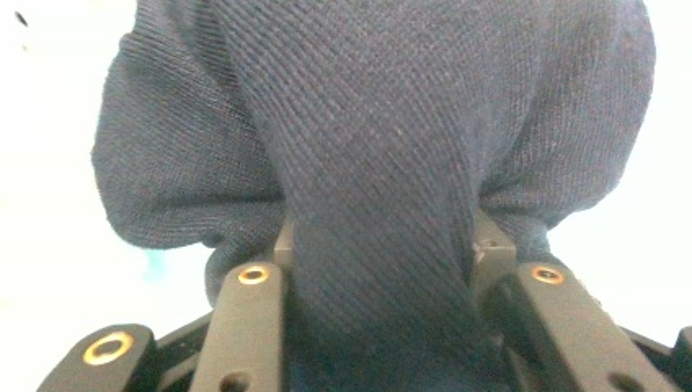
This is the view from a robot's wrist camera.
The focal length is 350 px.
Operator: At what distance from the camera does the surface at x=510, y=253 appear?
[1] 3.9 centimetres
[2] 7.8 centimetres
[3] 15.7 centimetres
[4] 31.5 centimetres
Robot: 2
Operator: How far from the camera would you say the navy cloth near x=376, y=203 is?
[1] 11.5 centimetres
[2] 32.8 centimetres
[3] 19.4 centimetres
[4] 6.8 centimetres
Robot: 4
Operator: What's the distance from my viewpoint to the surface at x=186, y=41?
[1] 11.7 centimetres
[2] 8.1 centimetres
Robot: 2
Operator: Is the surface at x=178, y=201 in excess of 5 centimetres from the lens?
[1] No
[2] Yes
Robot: 2
